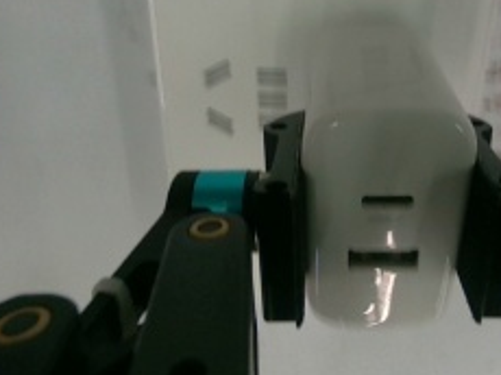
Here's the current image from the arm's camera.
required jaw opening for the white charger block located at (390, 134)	29 millimeters
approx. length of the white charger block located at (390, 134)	69 millimeters
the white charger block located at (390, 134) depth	79 millimeters
